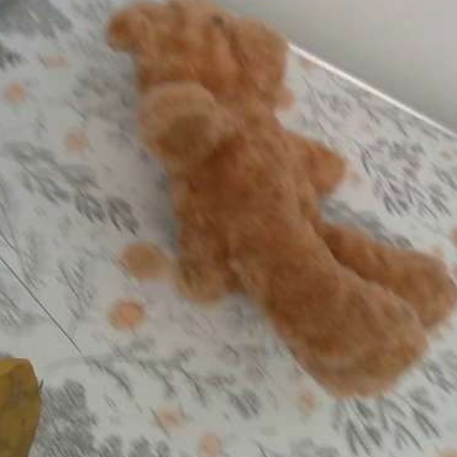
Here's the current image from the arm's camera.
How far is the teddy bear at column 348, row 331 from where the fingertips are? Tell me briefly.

15.2 centimetres from the fingertips.

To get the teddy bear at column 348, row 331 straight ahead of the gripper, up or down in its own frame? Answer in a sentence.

Shift down.

